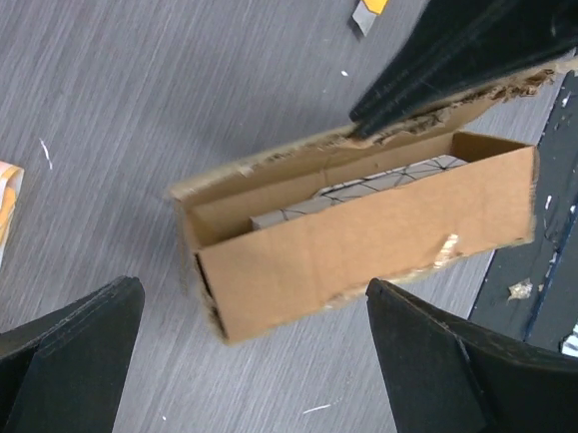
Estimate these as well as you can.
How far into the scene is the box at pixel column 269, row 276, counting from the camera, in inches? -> 9.4 inches
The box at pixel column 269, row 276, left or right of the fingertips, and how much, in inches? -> Right 0.3 inches
